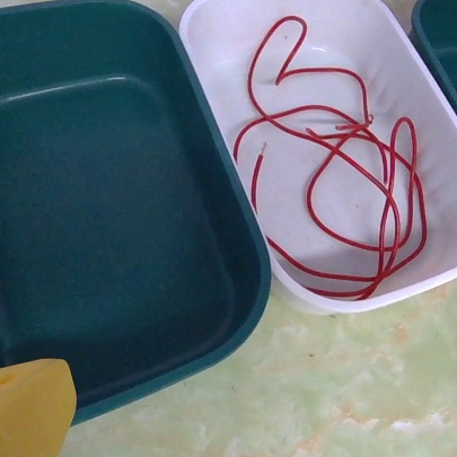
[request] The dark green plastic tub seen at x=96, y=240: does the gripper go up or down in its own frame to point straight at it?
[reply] The gripper should go down.
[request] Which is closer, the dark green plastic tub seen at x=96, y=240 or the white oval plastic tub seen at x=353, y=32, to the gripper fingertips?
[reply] Pretty sure it's the dark green plastic tub.
